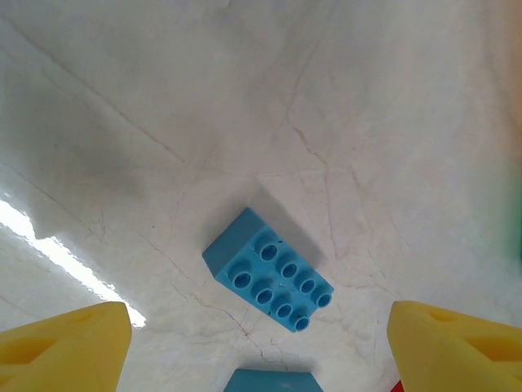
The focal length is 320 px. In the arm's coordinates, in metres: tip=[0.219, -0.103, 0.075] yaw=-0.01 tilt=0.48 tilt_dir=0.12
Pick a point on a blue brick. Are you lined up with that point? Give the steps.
Blue brick: at (270, 281)
Where the gripper would land: (195, 231)
Offset right in the picture ≈ 0.027 m
Offset up in the picture ≈ -0.023 m
Picture right, in the arm's axes = (cos(yaw), sin(yaw)) = (cos(-0.01), sin(-0.01)) = (1.000, -0.010)
Picture up, in the arm's axes = (-sin(yaw), cos(yaw)) = (0.010, 1.000)
Move = offset right × picture right + offset up × picture up = 0.027 × (1.000, -0.010) + (-0.023) × (0.010, 1.000) = (0.027, -0.023) m
New position = tip + move = (0.219, -0.103) + (0.027, -0.023) = (0.246, -0.126) m
Distance to move = √(0.027² + (-0.023)²) = 0.035 m
Lined up (within 0.02 m)? 0.035 ≥ 0.02, so no
